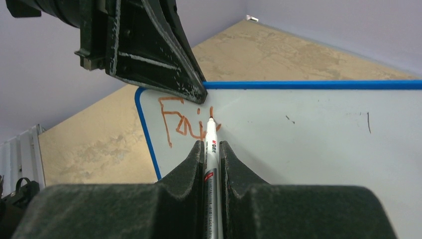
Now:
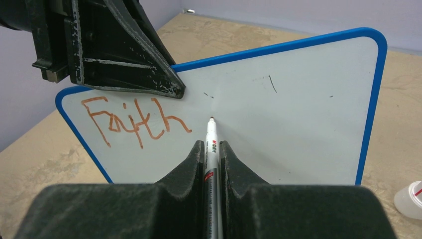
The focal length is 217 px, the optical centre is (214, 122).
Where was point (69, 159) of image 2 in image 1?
[117, 144]
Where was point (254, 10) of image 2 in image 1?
[325, 29]
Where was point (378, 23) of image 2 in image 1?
out of view
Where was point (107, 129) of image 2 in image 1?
[174, 133]
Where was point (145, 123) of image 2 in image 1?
moved
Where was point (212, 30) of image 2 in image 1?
[275, 43]
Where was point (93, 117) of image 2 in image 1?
[164, 119]
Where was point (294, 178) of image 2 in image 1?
hidden
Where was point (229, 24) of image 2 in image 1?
[294, 39]
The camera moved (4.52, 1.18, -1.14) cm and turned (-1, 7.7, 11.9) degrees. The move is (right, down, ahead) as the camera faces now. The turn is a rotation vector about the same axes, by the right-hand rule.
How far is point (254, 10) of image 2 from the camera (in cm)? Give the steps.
Same point in image 1: (325, 29)
Lens distortion: small
Corrected for the turn = (325, 29) rotated by (1, -7.7, -11.9) degrees = (271, 12)
Disparity in x = 271 - 254 = 17 px
Pixels from centre = 271 - 214 = 57 px
Depth = (focal length * move right - pixels from centre * move ahead) / disparity = (217 * 4.52 - 57 * (-1.14)) / 17 = (980.84 - (-64.98)) / 17 = 1045.82 / 17 = 61.5 cm
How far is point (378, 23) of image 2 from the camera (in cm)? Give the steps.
Same point in image 1: out of view, so can't triangulate
Depth by eye ~ 44.6 cm
